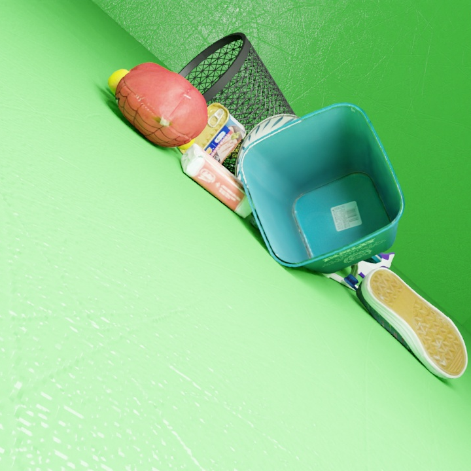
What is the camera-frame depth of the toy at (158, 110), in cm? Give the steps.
Edges: (121, 69), (192, 139)
Actual span parallel to the image plane ≈ 14.4 cm
Span in the image = sqrt((192 - 121)^2 + (139 - 69)^2) = 100 px
Focal length ≈ 600 px
Distance from the camera = focal length * actual span / span in the image = 600 * 14.4 / 100 = 86.4 cm
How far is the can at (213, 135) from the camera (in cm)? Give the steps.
Edges: (219, 103), (183, 153)
Actual span parallel to the image plane ≈ 10.1 cm
Span in the image = sqrt((219 - 183)^2 + (153 - 103)^2) = 62 px
Distance from the camera = focal length * actual span / span in the image = 600 * 10.1 / 62 = 97.7 cm
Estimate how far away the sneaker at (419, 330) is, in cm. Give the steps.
Edges: (366, 275), (466, 369)
Actual span parallel to the image plane ≈ 23.6 cm
Span in the image = sqrt((466 - 366)^2 + (369 - 275)^2) = 137 px
Distance from the camera = focal length * actual span / span in the image = 600 * 23.6 / 137 = 103.4 cm
